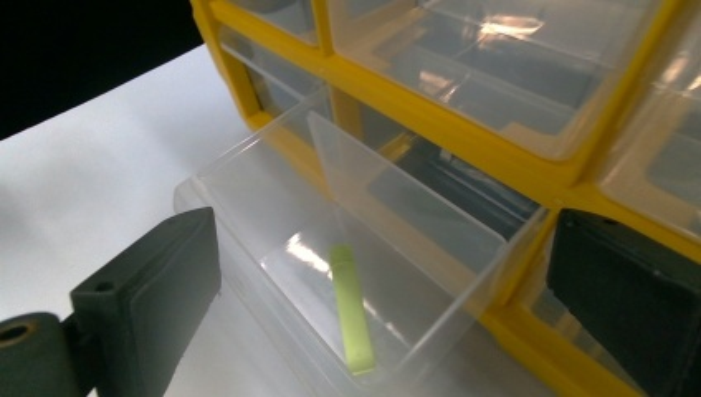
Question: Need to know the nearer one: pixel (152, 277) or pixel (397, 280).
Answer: Pixel (152, 277)

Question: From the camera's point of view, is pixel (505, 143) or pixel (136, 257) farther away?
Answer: Pixel (505, 143)

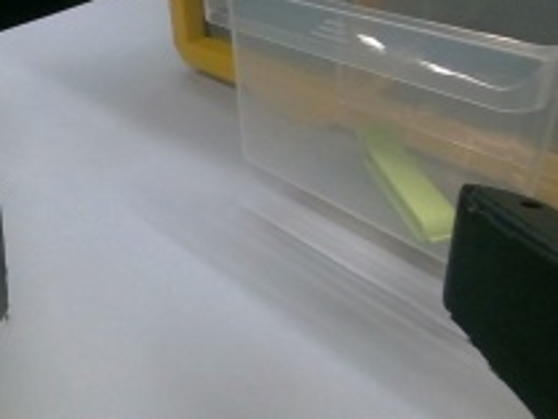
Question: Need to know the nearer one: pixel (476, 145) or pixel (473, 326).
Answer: Pixel (473, 326)

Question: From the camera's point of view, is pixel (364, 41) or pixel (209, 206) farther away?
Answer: Pixel (209, 206)

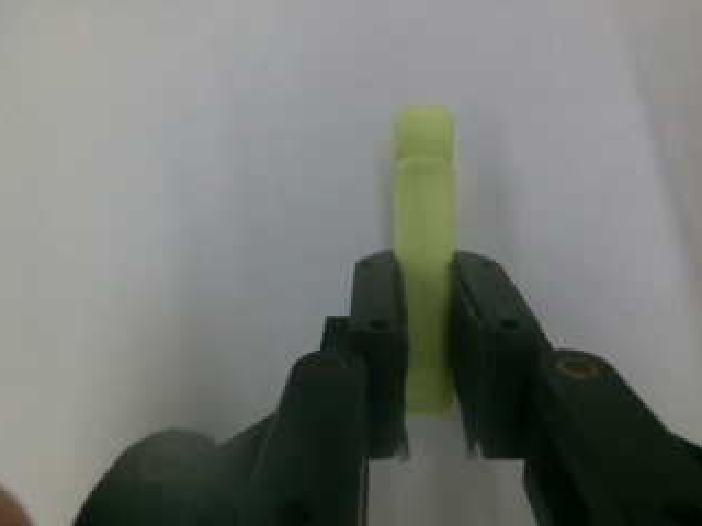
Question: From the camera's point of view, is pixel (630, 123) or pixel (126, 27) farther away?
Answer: Pixel (126, 27)

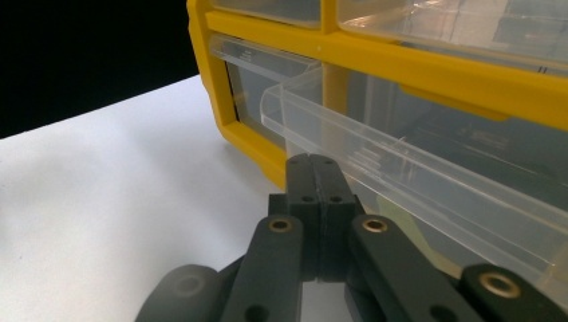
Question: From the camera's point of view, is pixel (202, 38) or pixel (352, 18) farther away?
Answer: Pixel (202, 38)

